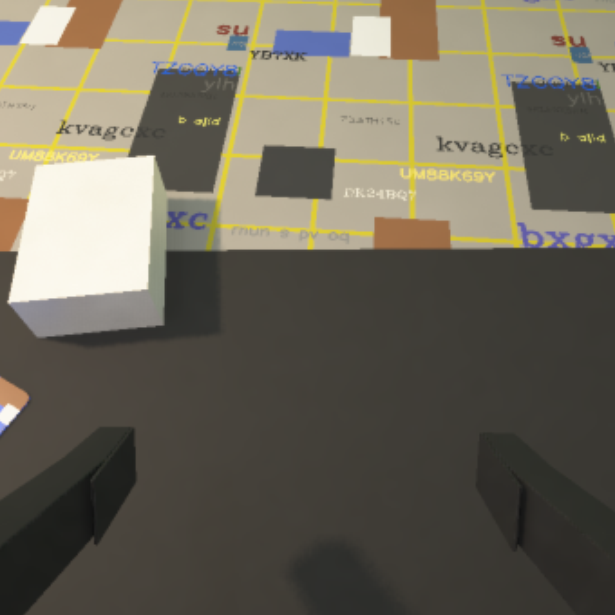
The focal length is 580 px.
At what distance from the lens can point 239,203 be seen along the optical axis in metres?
0.28

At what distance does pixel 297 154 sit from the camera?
29.5 centimetres

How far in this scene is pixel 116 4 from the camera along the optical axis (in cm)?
36.8

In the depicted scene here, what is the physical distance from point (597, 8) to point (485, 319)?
0.808 feet

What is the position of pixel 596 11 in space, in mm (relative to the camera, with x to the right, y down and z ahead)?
(177, -182, 355)

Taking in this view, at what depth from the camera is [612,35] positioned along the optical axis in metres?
0.34

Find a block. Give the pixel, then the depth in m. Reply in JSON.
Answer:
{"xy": [93, 248], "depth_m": 0.230}

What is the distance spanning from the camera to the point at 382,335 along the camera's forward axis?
0.24 meters

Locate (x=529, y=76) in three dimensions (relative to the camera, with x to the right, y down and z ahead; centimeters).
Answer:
(12.4, -12.9, 32.4)

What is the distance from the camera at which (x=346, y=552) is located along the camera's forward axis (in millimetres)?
195

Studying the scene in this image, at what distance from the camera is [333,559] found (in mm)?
194

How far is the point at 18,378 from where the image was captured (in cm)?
23.1
